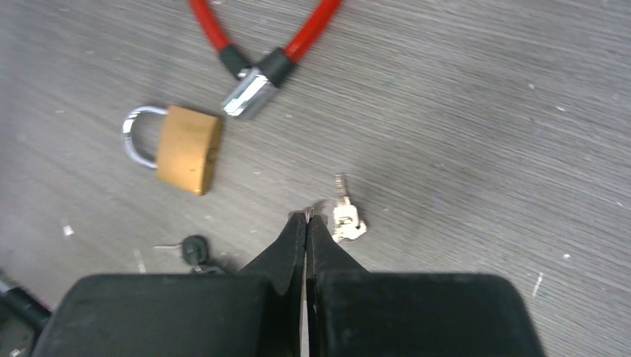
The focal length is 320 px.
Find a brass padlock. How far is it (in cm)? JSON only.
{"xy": [182, 165], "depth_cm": 26.7}
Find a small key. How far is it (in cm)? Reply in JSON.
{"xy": [351, 227], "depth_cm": 23.7}
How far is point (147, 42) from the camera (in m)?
0.291
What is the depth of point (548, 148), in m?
0.198
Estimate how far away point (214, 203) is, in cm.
28.0
